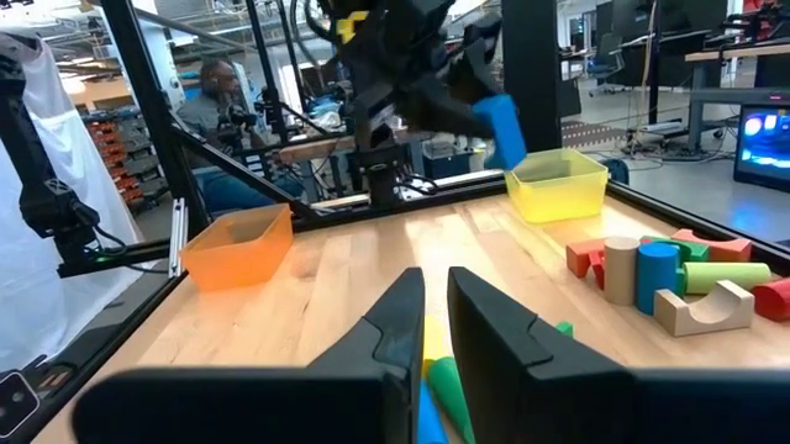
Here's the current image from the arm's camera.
Sideways bump of the blue cylinder seen at [657, 257] with the gripper: trailing edge is right or left, camera view?
Answer: Left
Measuring horizontal pixel position from the image's left edge, is the blue cylinder seen at [657, 257] nearer to that edge than the green cylinder seen at [442, 371]?
Answer: No
Which of the blue cylinder seen at [657, 257] or the green cylinder seen at [442, 371] survives longer if the picture is cropped upward from its bottom?
Answer: The blue cylinder
